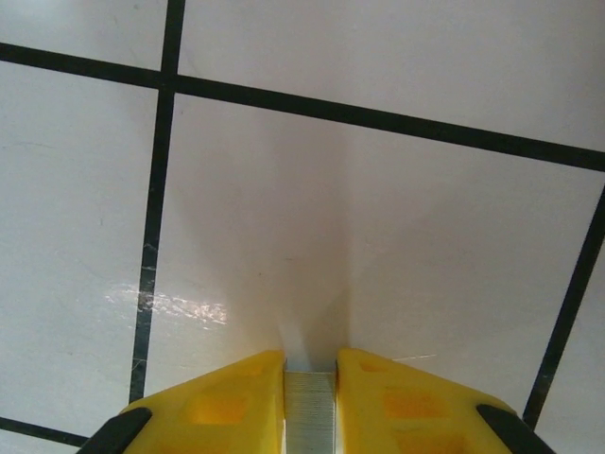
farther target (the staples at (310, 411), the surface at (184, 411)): the staples at (310, 411)
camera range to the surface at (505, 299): 0.086 metres
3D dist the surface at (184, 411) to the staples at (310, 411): 0.037 metres
